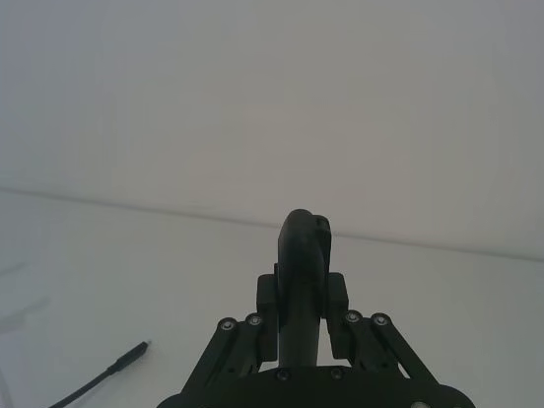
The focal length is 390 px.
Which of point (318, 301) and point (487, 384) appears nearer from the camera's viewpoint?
point (318, 301)

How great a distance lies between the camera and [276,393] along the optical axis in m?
0.105

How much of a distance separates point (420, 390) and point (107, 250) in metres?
0.462

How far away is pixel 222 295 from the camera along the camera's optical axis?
414 mm

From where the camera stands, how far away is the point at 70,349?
35.4cm

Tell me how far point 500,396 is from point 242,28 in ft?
1.477

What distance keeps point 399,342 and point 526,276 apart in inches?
15.34

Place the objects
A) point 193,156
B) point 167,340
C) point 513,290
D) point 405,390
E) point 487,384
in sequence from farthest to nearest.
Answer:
point 193,156
point 513,290
point 167,340
point 487,384
point 405,390

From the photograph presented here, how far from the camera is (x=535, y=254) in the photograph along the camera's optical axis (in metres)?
0.505

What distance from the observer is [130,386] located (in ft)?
1.030

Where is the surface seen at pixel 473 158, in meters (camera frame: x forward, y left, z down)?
(0.469, -0.249, -0.057)

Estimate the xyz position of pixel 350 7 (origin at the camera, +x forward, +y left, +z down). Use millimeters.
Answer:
(425, -86, -216)

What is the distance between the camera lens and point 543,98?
420 millimetres

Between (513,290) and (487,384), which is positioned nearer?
(487,384)

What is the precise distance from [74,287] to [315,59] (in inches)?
14.86

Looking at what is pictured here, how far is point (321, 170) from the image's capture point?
20.60 inches

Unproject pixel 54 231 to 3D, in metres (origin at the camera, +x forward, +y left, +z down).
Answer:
(0.527, 0.292, 0.037)

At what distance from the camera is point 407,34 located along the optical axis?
0.424 meters

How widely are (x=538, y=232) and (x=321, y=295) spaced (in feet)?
1.535

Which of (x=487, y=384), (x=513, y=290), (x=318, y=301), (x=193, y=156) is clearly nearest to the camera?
(x=318, y=301)

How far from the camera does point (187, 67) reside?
49.8 centimetres

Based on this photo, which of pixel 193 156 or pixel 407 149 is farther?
pixel 193 156

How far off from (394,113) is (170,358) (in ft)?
1.197
